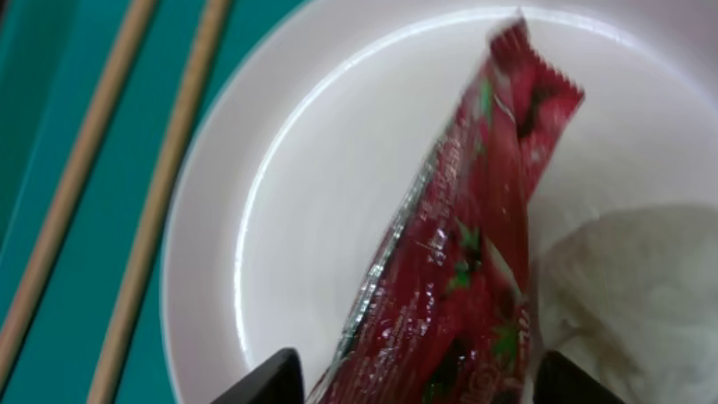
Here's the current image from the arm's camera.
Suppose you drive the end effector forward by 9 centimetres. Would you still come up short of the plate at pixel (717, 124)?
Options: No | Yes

No

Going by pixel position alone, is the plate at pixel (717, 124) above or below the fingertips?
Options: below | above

above

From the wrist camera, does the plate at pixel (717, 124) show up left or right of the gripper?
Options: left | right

right

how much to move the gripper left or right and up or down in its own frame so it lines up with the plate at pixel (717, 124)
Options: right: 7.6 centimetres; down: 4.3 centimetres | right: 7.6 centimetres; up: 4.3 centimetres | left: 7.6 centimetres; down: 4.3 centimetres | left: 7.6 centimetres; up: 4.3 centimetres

right: 7.6 centimetres; up: 4.3 centimetres

